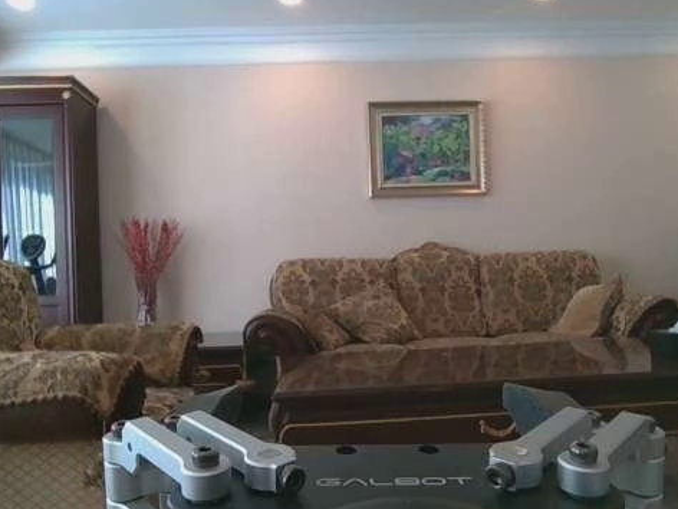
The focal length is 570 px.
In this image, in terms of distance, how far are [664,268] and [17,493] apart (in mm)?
3926

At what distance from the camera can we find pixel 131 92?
12.287ft

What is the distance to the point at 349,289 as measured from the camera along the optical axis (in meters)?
3.41

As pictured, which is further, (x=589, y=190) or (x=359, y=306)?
(x=589, y=190)

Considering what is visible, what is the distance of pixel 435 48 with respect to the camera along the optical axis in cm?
383.9

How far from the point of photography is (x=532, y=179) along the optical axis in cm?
383.3

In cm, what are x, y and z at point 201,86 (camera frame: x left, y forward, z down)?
(90.7, 376.8, -110.5)

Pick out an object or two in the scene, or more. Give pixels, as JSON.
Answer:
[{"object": "table", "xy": [532, 381]}]

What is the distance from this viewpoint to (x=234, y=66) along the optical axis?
3.79m

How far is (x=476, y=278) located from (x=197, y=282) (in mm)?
1786

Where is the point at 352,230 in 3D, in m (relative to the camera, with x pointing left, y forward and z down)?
(-0.090, 3.763, -0.154)

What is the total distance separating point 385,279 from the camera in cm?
345.9

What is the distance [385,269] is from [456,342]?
62.6 cm

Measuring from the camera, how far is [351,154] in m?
3.79

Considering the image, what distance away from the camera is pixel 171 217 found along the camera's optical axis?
12.180ft

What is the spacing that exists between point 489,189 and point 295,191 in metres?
1.30

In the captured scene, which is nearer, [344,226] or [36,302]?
[36,302]

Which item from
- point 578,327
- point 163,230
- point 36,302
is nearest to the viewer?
point 36,302
